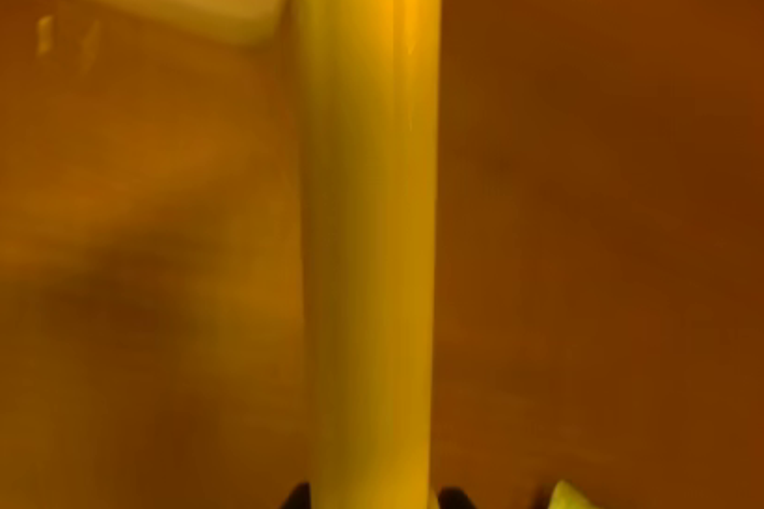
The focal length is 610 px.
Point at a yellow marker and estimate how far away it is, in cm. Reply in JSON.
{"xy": [366, 0], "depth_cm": 5.9}
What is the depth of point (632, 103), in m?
0.344
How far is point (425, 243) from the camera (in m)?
0.068
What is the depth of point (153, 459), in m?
0.245
